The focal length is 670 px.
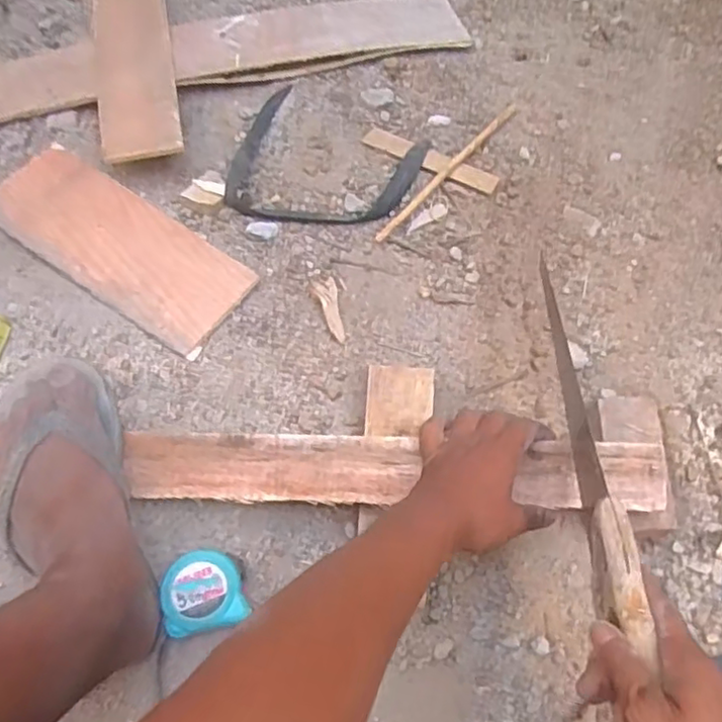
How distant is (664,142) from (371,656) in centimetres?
70.0

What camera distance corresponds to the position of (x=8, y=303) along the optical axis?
0.695m

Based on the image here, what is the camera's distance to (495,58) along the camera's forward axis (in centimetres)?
83.5

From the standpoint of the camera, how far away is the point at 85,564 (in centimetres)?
47.6

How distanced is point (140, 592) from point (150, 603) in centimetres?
2.3

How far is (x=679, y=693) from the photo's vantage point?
0.331m

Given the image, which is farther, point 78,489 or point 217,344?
point 217,344

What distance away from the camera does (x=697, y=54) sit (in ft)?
2.693

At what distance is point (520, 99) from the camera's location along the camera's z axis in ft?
2.665

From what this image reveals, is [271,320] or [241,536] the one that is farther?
[271,320]

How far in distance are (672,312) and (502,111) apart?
1.033 feet

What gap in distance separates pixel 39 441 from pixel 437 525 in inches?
12.43

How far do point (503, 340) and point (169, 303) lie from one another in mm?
334

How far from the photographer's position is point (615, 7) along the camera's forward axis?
854 mm

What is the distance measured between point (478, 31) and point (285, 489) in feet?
2.089

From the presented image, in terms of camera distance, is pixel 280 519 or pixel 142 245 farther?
pixel 142 245

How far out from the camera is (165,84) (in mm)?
759

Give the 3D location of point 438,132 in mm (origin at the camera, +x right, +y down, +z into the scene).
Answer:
(92, -267, 795)

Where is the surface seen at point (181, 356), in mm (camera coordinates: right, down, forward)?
(-173, -4, 666)

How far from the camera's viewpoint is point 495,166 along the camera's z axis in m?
0.757

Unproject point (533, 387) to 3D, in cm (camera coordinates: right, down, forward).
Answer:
(17.1, 2.7, 65.3)

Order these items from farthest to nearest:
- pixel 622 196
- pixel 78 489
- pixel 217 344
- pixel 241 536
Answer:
pixel 622 196 > pixel 217 344 > pixel 241 536 > pixel 78 489

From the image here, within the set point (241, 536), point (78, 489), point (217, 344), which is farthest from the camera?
point (217, 344)
